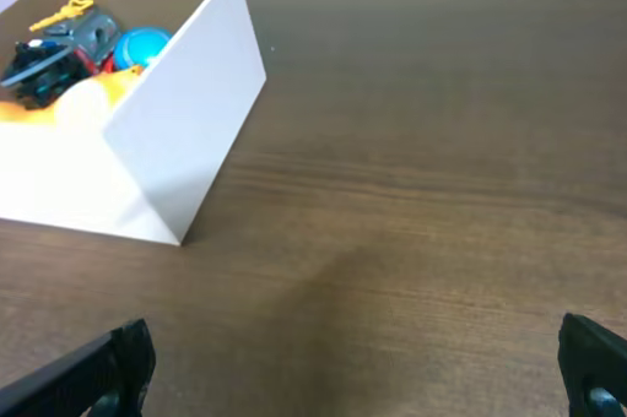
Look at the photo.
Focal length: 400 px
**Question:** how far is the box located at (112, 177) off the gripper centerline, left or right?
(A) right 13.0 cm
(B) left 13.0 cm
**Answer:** B

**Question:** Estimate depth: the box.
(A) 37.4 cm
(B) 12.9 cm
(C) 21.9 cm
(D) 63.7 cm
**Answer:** C

